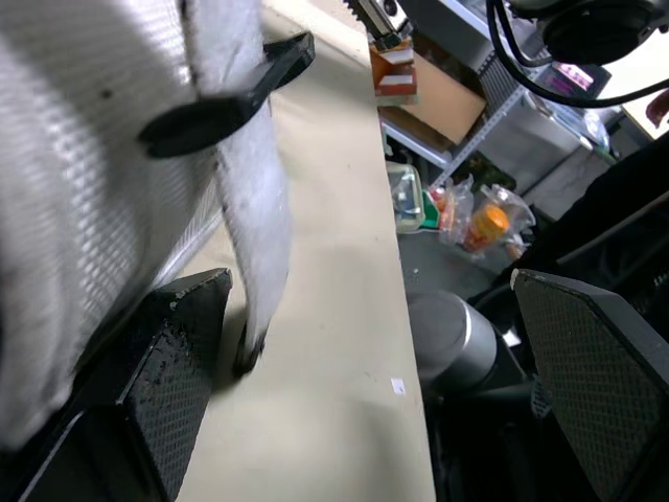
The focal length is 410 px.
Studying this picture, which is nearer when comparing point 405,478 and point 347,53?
point 405,478

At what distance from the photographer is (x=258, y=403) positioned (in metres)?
0.10

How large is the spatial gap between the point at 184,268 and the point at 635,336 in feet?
0.32

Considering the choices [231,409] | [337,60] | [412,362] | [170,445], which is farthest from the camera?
[337,60]

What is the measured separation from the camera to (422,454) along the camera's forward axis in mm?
111

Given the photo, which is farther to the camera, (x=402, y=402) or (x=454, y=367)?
(x=454, y=367)

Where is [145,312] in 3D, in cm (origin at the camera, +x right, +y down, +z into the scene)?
(-3.2, 1.0, 6.8)

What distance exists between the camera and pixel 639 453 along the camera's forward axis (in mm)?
60

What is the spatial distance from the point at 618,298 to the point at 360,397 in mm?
67

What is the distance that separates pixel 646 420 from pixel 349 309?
8.3cm

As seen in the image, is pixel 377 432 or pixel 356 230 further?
pixel 356 230

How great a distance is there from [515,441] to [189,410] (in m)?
0.24

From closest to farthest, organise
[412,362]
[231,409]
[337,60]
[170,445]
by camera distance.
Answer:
[170,445] → [231,409] → [412,362] → [337,60]

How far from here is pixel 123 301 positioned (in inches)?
2.78

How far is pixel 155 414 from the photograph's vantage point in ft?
0.20

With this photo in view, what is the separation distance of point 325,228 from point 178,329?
0.09 meters

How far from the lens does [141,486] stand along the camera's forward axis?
0.203ft

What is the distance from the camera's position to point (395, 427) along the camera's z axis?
0.11 meters

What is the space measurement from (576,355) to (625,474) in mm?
20

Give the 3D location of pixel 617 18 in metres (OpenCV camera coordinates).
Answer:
(0.166, -0.138, 0.241)

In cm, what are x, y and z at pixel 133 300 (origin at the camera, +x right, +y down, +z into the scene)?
(-3.8, 0.9, 7.6)

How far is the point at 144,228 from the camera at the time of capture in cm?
6.7

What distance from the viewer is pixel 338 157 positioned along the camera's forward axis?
18.8 centimetres
